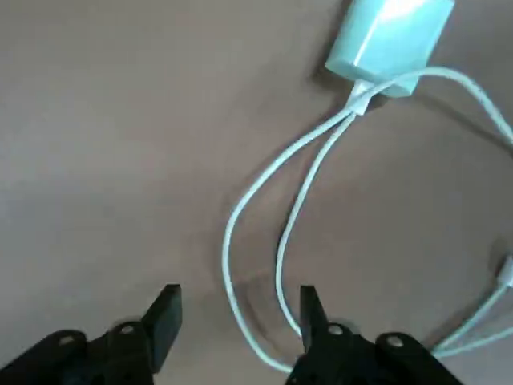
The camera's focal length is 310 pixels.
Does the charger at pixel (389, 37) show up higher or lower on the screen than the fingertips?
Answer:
higher
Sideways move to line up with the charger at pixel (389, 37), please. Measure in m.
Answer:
right by 0.068
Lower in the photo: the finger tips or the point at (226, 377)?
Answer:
the point at (226, 377)
